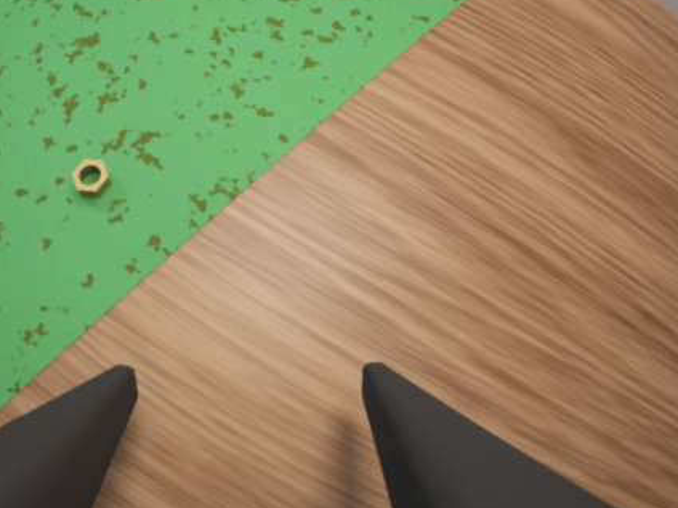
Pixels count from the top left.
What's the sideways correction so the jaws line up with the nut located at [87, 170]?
6.5 cm left.
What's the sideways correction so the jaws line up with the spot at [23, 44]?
11.3 cm left.
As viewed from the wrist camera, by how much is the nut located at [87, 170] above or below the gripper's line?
5.8 cm up.
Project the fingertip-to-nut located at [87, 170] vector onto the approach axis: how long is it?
5.4 cm.
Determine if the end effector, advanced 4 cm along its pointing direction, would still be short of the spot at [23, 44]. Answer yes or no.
Yes.
